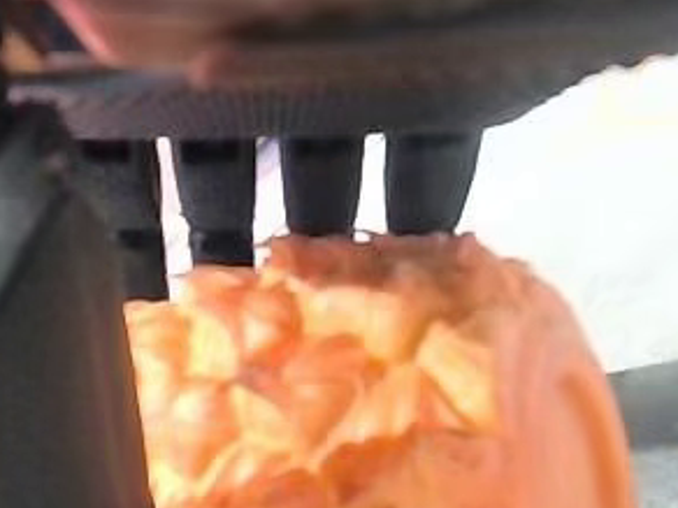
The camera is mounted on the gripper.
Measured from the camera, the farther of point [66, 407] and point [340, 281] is point [340, 281].
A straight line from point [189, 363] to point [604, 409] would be seven centimetres long.
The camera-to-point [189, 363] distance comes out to ten centimetres.
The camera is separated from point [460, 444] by ten centimetres.
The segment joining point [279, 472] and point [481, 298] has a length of four centimetres.
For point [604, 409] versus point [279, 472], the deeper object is point [604, 409].
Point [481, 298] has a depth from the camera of ten centimetres.
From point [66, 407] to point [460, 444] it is six centimetres.
